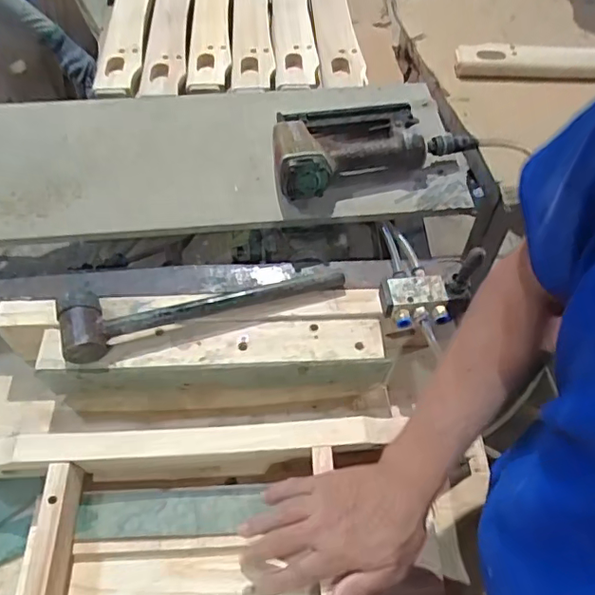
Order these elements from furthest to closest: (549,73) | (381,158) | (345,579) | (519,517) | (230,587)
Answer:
(549,73), (381,158), (230,587), (345,579), (519,517)

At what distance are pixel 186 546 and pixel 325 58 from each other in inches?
31.81

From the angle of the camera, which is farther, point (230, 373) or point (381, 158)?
point (381, 158)

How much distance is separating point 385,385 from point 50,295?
42.8 cm

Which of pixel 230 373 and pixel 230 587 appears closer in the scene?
pixel 230 587

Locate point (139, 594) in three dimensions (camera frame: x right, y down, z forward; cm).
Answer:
(-15.7, 29.8, 52.3)

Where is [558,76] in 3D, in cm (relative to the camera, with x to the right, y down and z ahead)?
(51.4, -43.1, 108.0)

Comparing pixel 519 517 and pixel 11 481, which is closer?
pixel 519 517

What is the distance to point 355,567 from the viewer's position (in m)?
0.463

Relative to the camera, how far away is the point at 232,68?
93.4 centimetres

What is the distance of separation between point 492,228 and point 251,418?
60.5 centimetres

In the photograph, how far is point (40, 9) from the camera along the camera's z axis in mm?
1088

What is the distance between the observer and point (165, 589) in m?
0.526

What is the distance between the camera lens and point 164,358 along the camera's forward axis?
62.0 centimetres

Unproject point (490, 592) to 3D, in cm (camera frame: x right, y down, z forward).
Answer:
(15.8, 24.2, 42.2)

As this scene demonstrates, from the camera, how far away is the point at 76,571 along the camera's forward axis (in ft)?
1.750

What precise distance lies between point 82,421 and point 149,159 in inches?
13.99

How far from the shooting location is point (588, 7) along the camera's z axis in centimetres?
121.6

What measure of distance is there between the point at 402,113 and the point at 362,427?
45.4 cm

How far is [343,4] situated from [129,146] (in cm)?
57.3

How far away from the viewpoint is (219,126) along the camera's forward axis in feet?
2.545

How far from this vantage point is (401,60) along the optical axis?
1.300 m

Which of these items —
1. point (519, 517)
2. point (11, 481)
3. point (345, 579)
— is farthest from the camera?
point (11, 481)
